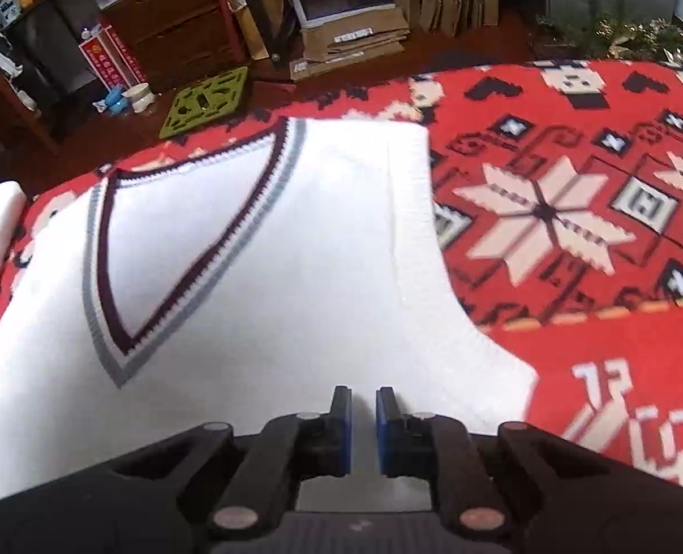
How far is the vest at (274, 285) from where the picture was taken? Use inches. about 8.3 in
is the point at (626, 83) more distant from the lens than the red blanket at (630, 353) yes
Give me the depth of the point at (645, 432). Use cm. about 12.7 cm
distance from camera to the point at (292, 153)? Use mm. about 265 mm
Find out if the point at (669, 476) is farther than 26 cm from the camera no
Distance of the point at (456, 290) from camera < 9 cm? no
